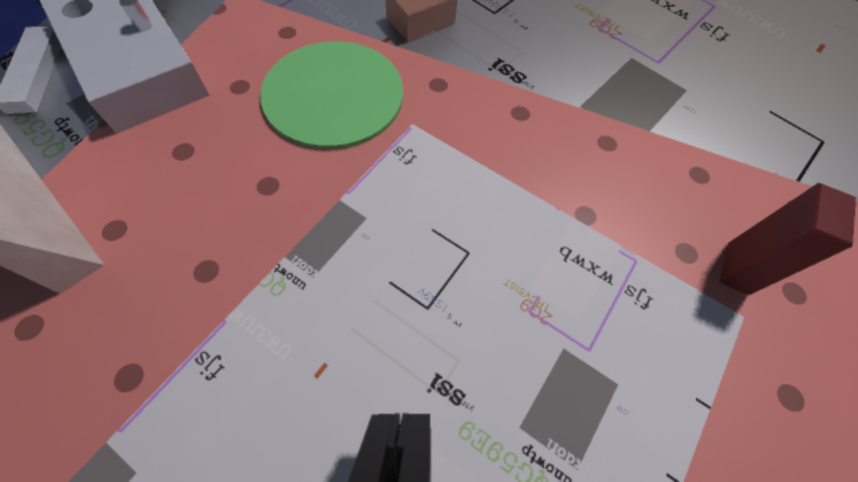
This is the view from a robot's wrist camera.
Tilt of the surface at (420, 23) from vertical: 0°
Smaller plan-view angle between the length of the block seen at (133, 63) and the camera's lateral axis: 55°
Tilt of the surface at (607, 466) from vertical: 90°
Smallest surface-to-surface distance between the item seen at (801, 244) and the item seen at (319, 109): 20.4 cm
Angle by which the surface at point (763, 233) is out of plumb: 0°
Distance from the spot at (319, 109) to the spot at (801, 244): 25.4 cm
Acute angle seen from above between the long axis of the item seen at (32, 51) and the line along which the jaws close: 84°
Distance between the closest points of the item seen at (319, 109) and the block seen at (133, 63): 3.3 cm
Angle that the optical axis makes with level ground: 63°
